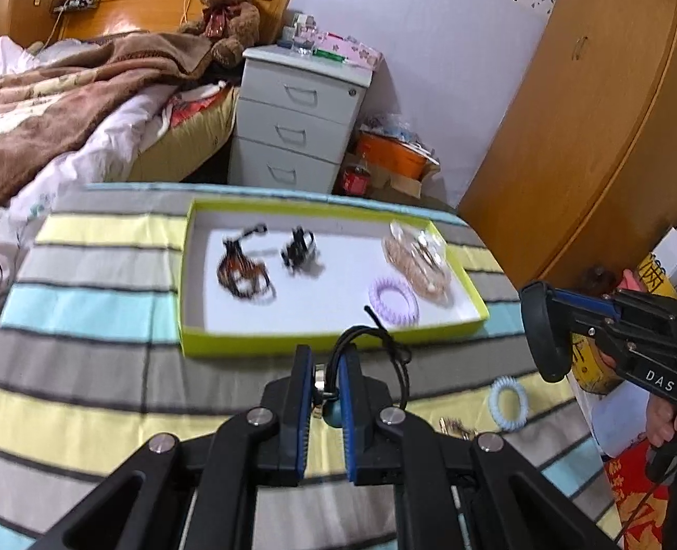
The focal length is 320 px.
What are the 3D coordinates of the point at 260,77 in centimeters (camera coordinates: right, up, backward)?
(-23.3, 60.8, -83.0)

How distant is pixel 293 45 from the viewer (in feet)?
2.98

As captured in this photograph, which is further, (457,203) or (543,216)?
(457,203)

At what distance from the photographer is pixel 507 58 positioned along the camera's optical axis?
1.01 metres

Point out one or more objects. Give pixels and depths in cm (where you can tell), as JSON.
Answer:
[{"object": "striped cloth", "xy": [93, 355], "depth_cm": 17.7}, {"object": "yellow-green tray", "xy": [328, 345]}, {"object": "black cord bracelet", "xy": [381, 334]}, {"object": "purple spiral tie", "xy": [393, 300]}, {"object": "wooden wardrobe", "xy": [604, 121]}]

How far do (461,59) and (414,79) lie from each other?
0.24 metres

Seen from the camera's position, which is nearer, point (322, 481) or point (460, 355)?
point (322, 481)

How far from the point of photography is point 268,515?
5.92 inches

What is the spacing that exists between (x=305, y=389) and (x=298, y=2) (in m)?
1.50

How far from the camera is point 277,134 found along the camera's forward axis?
3.156ft

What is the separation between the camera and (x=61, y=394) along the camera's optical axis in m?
0.15

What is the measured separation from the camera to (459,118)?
4.106 feet

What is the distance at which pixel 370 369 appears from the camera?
0.823 ft

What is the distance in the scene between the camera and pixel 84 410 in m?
0.15

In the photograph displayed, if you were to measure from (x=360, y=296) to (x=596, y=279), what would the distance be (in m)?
0.79

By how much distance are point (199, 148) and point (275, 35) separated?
2.113ft

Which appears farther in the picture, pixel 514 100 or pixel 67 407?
pixel 514 100

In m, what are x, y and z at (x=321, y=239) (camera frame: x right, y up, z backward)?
(-0.018, 0.039, -0.343)
